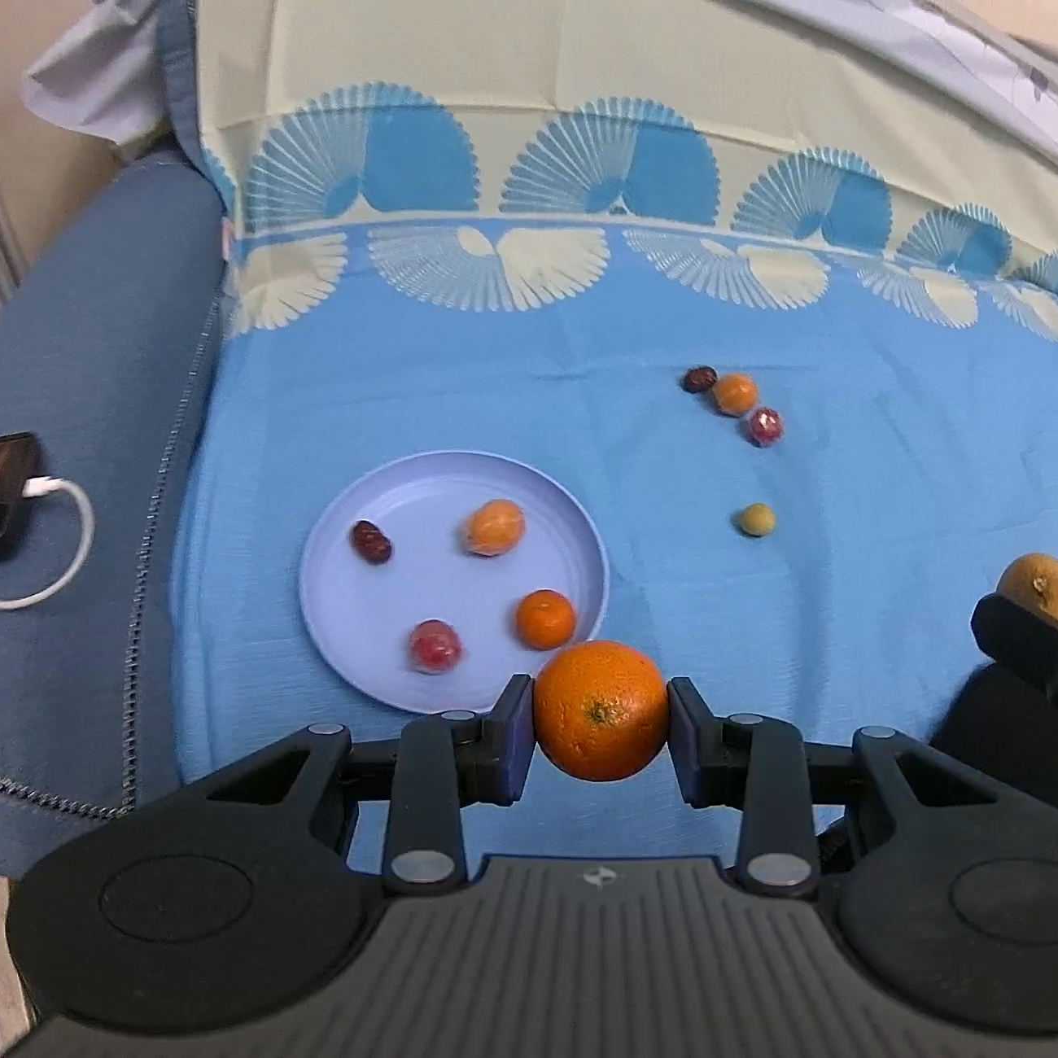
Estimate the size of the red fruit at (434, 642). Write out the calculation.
Physical size ≈ 3.2 cm
Endpoints: (434, 619), (434, 673)
Apparent size = 673 - 619 = 54 px
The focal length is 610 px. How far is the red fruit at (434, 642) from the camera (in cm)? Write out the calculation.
Depth = focal length * physical size / apparent size = 610 * 3.2 / 54 = 36.1 cm
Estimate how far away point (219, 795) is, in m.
0.069
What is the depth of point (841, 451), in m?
0.522
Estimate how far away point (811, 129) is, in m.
0.616
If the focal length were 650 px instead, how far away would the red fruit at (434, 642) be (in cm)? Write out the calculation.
Depth = focal length * physical size / apparent size = 650 * 3.2 / 54 = 38.5 cm
